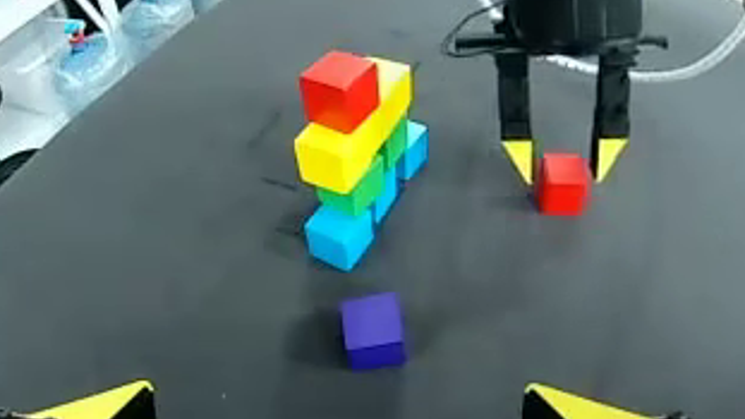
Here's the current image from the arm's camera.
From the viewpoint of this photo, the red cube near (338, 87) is 24.5 centimetres away.
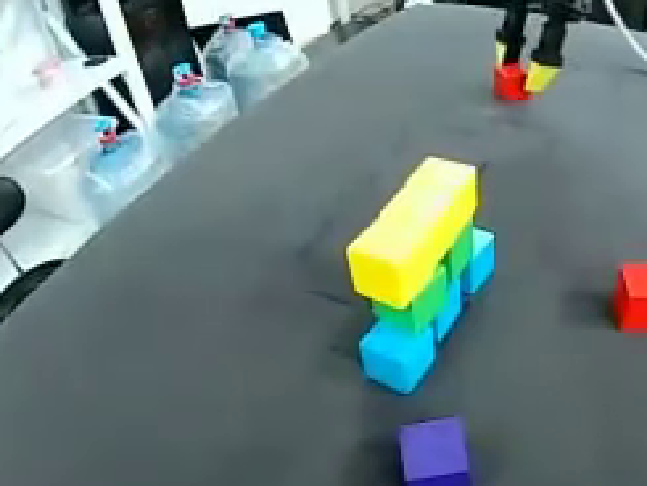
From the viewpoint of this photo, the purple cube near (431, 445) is 26.0 centimetres away.
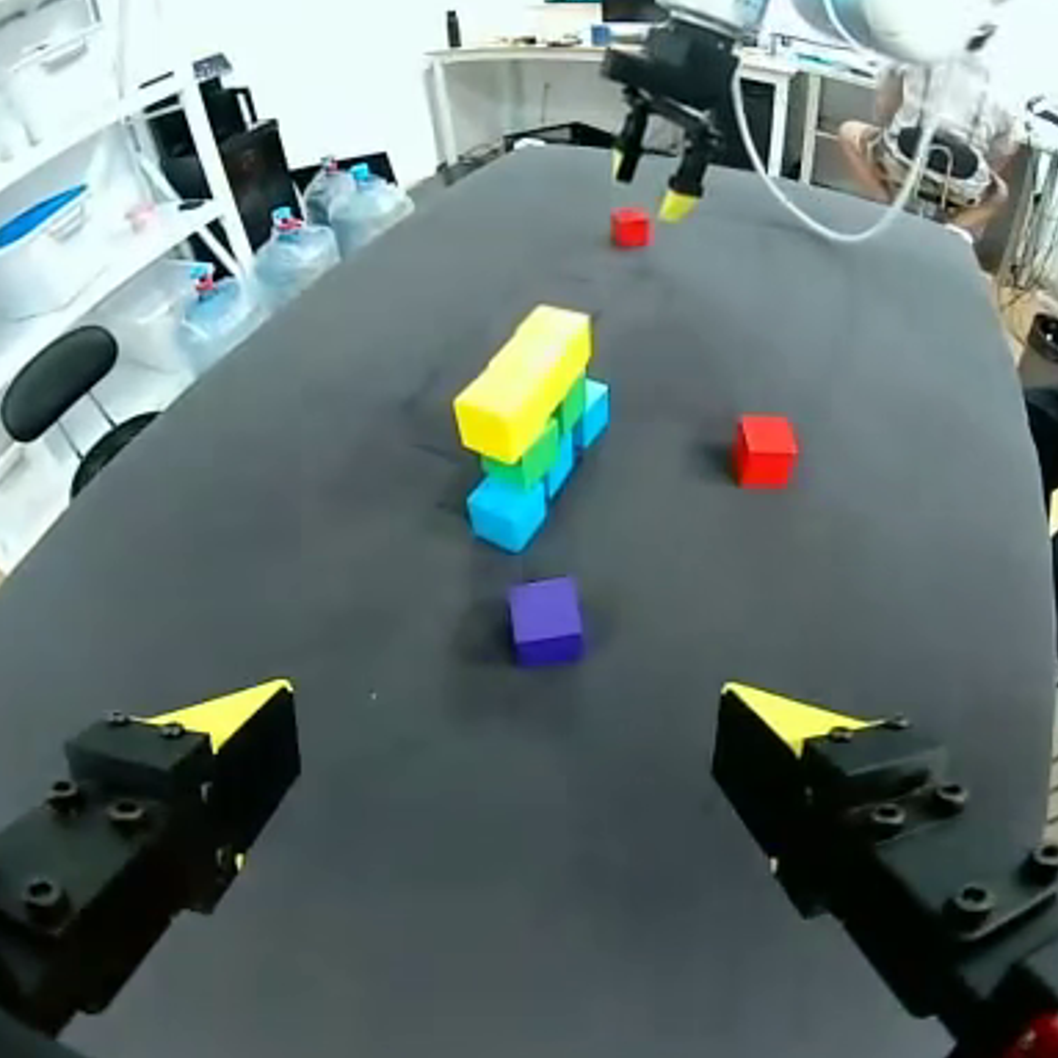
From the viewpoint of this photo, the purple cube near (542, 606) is 26.0 centimetres away.
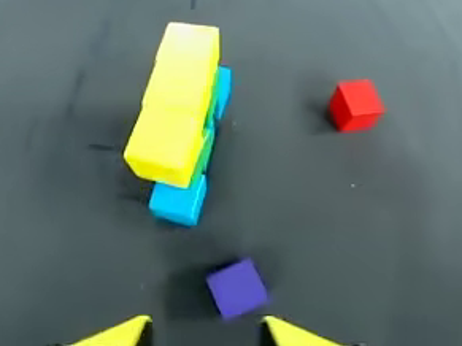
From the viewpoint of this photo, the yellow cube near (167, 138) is 16.0 centimetres away.
